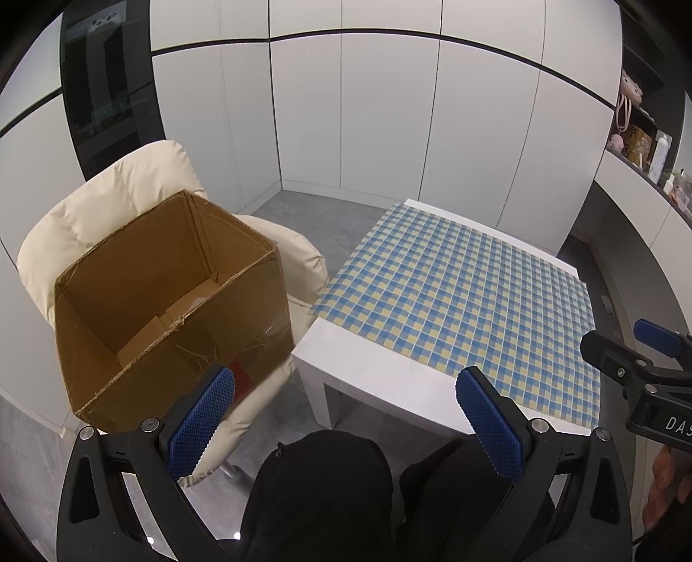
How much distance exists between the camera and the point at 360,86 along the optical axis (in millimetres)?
1023

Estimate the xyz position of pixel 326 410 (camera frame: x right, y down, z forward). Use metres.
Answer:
(-0.039, 0.267, 0.556)

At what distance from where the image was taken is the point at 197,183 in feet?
1.754

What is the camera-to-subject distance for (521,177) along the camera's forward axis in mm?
1022

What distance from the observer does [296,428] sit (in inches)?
28.50

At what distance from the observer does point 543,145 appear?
0.847 meters

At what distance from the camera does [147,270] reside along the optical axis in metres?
0.395

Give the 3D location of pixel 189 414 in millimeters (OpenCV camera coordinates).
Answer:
(-51, 40, 70)

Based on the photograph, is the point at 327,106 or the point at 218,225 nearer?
the point at 218,225

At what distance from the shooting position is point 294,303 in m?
0.514

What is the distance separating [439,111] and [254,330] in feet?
4.106

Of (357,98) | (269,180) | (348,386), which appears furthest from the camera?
(269,180)

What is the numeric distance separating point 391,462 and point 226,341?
0.642m

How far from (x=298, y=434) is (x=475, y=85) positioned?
5.066 feet

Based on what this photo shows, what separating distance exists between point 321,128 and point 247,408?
4.656ft

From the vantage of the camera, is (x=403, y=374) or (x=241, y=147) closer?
(x=403, y=374)

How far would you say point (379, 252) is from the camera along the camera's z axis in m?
0.543

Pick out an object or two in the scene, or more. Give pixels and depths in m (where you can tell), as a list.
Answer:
- brown box (169, 302): 0.470 m
- cream chair (108, 194)
